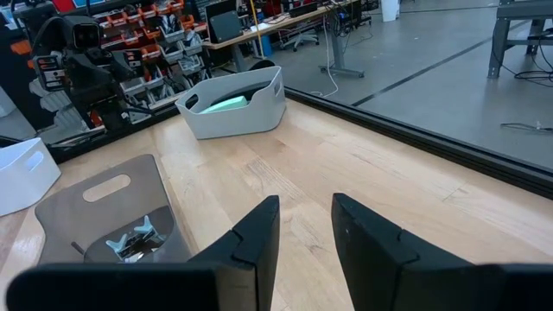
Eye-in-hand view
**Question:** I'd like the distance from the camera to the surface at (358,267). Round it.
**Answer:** 8 centimeters

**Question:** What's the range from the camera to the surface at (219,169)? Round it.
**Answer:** 45 centimeters

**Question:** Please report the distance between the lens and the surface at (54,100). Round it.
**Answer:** 238 centimeters

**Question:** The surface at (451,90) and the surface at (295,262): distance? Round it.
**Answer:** 254 centimeters

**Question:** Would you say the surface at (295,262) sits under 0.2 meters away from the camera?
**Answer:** no

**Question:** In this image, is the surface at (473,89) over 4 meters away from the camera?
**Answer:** no

